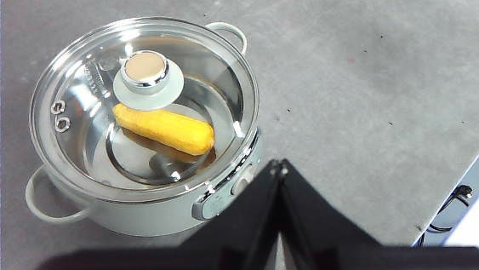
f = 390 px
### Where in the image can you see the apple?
can't see any apple

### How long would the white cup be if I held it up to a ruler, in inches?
not found

### real length of the corn, in inches?
5.2 inches

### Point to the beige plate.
no beige plate visible

